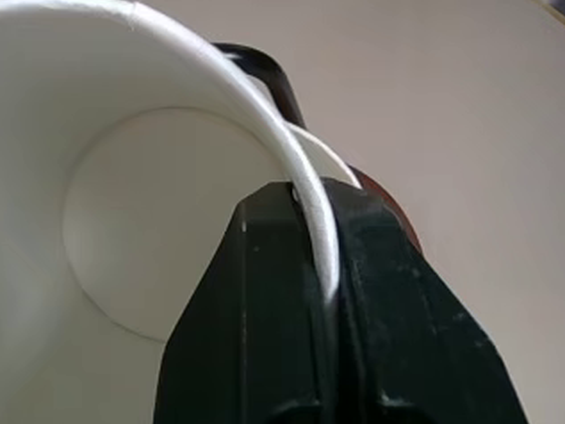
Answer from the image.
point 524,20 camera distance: 27.6 centimetres
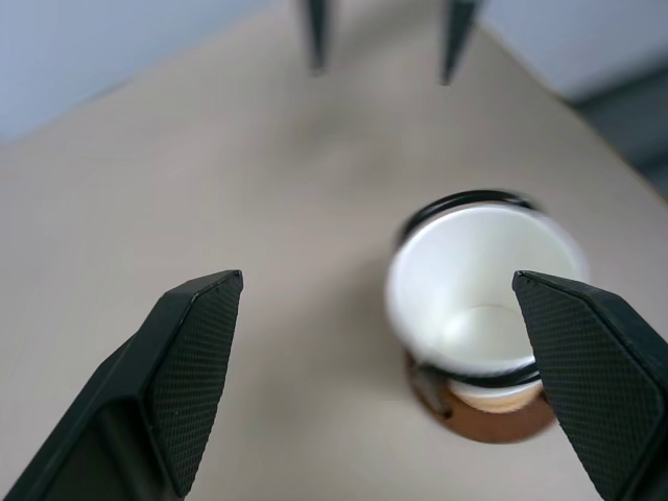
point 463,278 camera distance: 23.1 centimetres
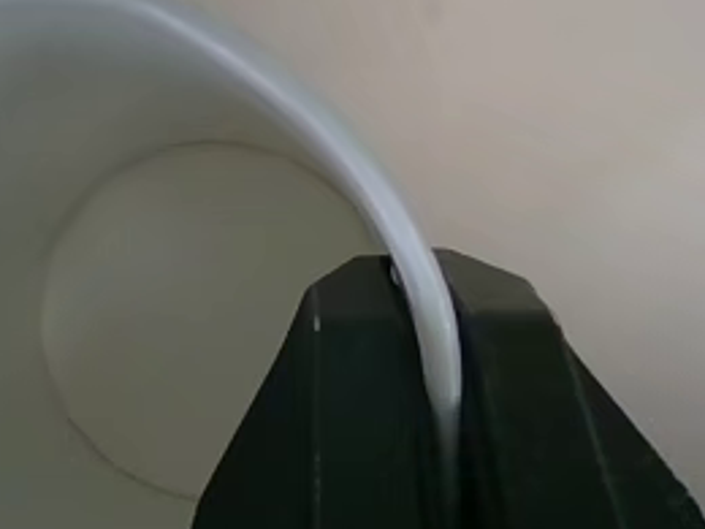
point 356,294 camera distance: 7.8 centimetres
